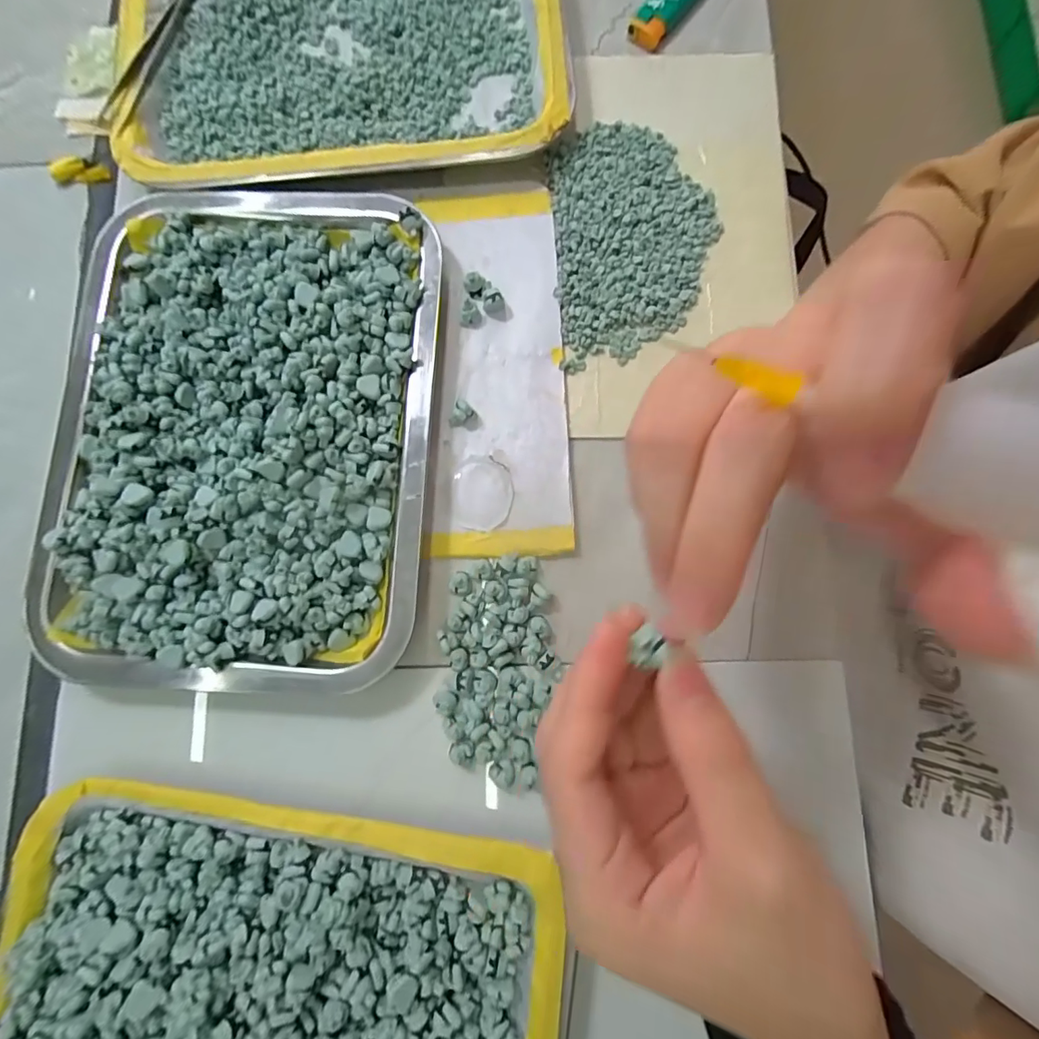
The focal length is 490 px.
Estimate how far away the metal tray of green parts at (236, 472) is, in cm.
25.2
